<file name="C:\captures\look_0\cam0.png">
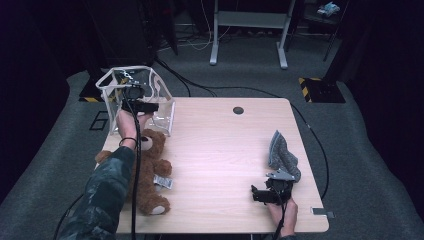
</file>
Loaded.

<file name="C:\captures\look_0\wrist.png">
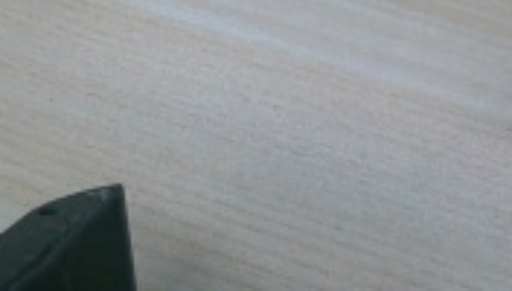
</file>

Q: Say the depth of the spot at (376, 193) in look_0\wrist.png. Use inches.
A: 4.3 inches from the camera.
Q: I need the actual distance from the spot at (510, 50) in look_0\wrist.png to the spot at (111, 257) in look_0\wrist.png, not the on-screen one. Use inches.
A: ~3.3 inches
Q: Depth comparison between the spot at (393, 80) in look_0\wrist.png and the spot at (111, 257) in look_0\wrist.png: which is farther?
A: Farther: the spot at (393, 80) in look_0\wrist.png
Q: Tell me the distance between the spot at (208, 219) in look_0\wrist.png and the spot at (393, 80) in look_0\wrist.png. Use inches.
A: Straight line: 1.7 inches.
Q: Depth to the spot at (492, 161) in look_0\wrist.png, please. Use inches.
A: Looks like 4.3 inches.
